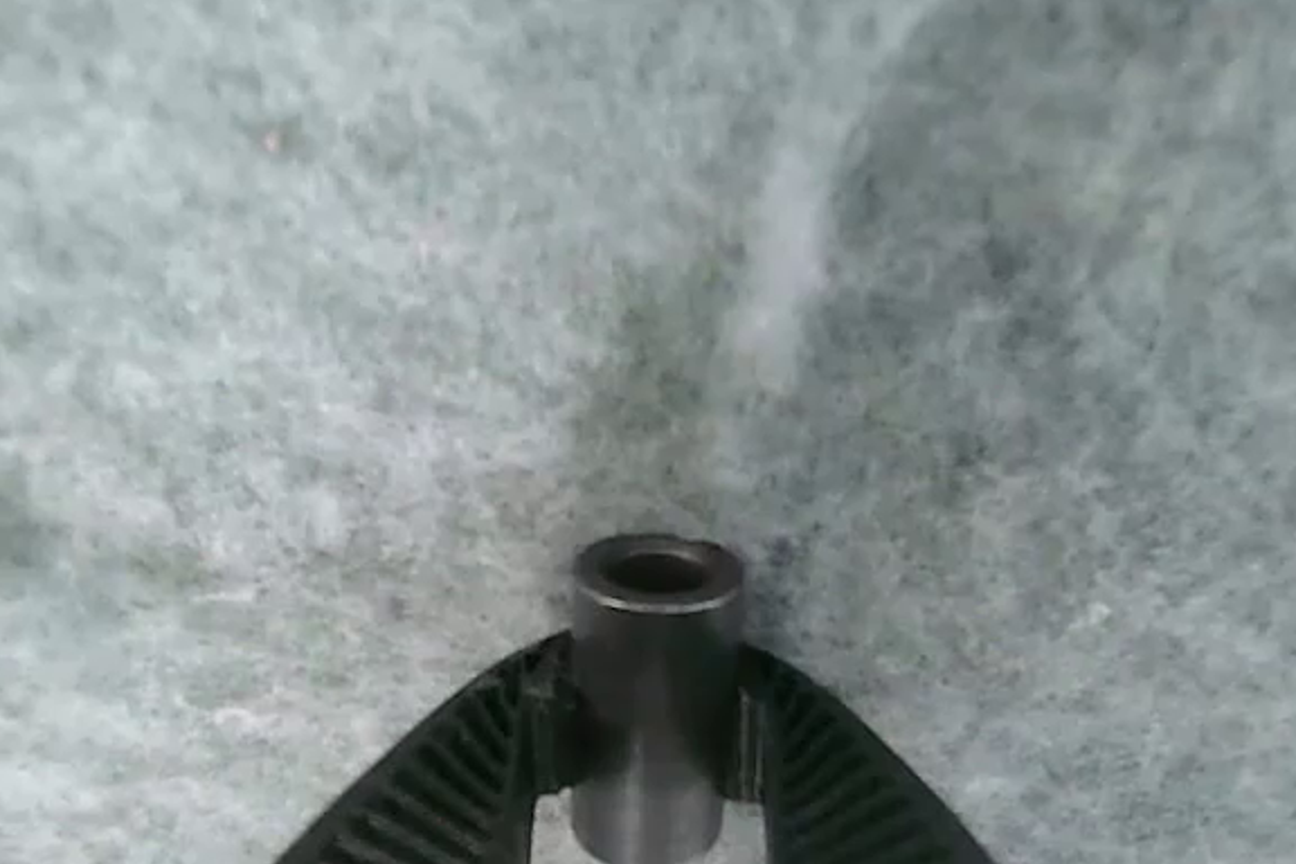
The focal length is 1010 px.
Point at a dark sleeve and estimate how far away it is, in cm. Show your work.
Position in the image: (651, 745)
Opposite edges: (583, 703), (739, 703)
Span in the image = 739 - 583 = 156 px
True span ~ 1.8 cm
Distance from the camera = focal length * true span / span in the image = 1010 * 1.8 / 156 = 11.7 cm
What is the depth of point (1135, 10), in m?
0.096
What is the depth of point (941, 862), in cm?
9.1
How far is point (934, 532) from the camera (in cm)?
11.8
